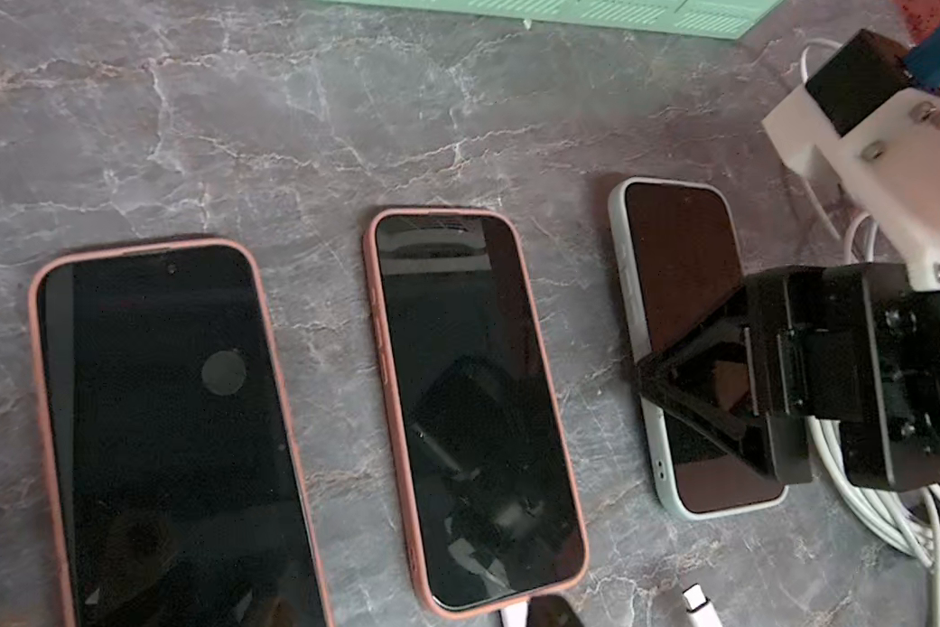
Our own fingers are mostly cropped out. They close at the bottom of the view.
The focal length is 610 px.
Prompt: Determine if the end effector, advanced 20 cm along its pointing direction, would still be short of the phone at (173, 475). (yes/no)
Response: No

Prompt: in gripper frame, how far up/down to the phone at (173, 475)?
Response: Down 5.3 cm

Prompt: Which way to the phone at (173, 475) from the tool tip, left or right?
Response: Left

